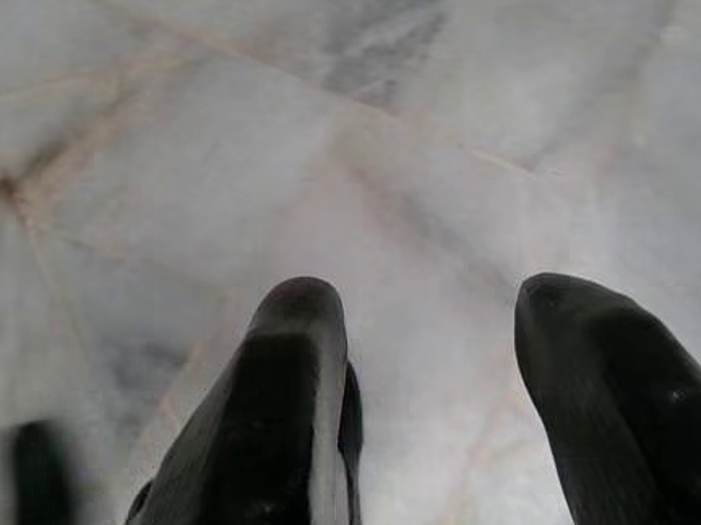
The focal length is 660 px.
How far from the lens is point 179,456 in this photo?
6.2cm

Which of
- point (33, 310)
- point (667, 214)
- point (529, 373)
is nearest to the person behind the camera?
point (529, 373)

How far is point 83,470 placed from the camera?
2.166 feet

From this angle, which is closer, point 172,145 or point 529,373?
point 529,373

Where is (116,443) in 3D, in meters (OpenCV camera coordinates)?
(-0.234, 0.181, 0.658)

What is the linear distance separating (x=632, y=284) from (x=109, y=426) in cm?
53.0

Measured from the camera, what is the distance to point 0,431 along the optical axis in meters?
0.669

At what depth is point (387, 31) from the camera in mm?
645

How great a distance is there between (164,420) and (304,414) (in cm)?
63.4

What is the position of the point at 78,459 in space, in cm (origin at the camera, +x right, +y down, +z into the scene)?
(-27.2, 19.8, 66.1)

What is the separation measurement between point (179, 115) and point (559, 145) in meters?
0.377

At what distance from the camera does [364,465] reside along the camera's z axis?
62.8 centimetres

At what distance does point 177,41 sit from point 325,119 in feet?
0.572

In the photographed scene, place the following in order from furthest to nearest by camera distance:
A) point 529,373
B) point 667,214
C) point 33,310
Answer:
point 33,310, point 667,214, point 529,373

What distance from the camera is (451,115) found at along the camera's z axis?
63.6cm

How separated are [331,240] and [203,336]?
0.159 m

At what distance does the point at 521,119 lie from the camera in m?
0.629

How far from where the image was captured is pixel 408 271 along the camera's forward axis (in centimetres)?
63.6

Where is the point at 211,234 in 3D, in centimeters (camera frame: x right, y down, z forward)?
(-13.8, -2.8, 65.6)

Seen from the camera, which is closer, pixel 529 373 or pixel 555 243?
pixel 529 373

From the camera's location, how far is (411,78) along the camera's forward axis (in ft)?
2.105

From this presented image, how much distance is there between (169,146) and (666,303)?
0.508 meters

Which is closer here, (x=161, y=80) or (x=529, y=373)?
(x=529, y=373)
